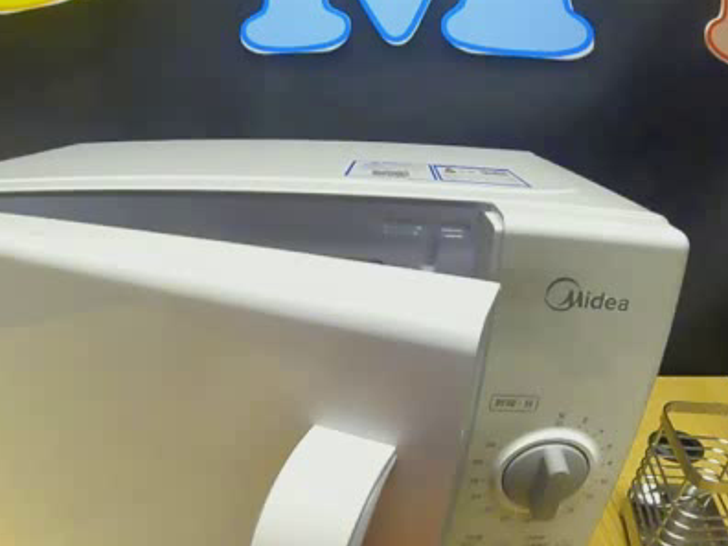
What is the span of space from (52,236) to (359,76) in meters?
0.466

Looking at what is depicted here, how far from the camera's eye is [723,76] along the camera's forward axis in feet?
1.632

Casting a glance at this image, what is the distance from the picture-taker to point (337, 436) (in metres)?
0.123

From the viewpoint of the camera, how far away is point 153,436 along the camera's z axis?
0.475 feet

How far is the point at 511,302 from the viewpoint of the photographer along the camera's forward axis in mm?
197

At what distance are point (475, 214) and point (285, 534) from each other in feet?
0.441

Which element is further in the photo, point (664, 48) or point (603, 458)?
point (664, 48)

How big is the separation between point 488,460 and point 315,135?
17.51 inches

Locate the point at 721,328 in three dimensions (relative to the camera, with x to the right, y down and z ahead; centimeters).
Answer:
(38.2, 5.7, 55.8)

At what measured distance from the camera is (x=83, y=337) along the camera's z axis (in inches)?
5.68

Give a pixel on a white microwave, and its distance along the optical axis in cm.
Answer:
(576, 372), 20.5 cm

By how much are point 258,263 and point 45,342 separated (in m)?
0.073

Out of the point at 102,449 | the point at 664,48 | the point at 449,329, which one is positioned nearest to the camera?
the point at 449,329

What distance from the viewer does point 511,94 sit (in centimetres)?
54.4

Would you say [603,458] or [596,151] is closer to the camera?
[603,458]

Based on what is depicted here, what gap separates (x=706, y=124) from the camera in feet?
1.691

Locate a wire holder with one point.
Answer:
(692,493)

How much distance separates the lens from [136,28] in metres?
0.560

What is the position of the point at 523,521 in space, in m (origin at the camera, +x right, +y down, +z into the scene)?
(0.072, 0.121, 0.234)
